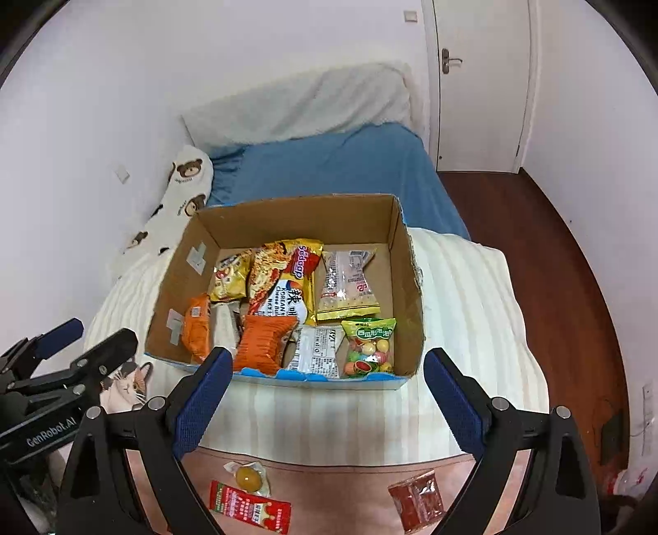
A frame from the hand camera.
Q: The open cardboard box @ (407,296) vs point (535,340), which is nearer the lens? Not visible? Then just say "none".
A: The open cardboard box @ (407,296).
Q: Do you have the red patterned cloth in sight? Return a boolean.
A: False
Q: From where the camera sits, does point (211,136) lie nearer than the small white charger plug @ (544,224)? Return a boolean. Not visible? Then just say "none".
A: none
Q: Does the photo show a candy bag? Return a boolean.
A: True
